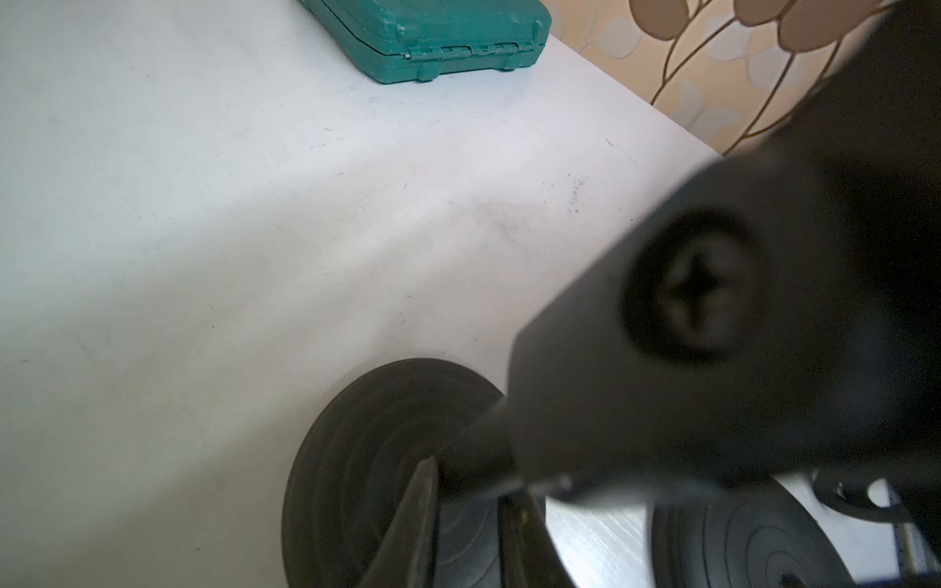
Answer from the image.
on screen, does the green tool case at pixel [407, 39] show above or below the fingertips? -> above
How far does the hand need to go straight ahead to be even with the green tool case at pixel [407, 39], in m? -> ~0.283 m
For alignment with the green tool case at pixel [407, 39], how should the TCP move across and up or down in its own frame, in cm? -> 5.4 cm left; 14.4 cm up
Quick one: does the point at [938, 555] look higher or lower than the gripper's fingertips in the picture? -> lower
